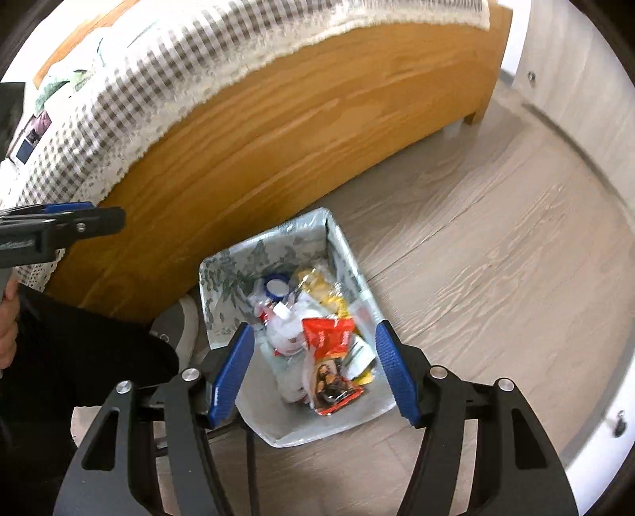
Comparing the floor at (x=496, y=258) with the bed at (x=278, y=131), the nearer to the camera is the bed.
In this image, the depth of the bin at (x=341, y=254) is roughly 29.8cm.
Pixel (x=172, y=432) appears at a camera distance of 5.0cm.
